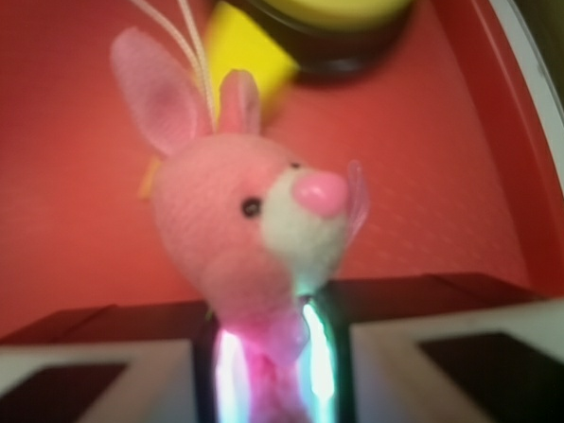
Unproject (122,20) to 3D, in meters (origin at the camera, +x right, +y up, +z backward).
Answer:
(-0.065, 0.078, -0.120)

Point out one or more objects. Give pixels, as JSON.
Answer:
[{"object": "plush", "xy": [249, 237]}]

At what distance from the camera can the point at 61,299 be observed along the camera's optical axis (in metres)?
0.11

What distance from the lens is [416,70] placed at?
0.462 feet

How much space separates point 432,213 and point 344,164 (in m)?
0.05

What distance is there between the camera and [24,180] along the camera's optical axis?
0.11 m

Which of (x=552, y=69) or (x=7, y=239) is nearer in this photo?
(x=7, y=239)

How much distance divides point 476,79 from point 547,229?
77 mm

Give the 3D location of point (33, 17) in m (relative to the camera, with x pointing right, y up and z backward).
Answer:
(-0.102, 0.080, -0.113)

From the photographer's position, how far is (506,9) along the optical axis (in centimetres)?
15.4

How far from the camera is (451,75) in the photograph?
0.474 ft

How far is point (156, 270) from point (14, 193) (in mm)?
63

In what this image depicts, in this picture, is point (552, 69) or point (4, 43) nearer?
point (4, 43)

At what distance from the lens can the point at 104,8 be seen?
11.9cm

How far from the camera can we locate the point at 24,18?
113mm

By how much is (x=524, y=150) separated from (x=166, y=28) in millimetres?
165

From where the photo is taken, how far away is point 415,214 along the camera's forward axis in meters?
0.14
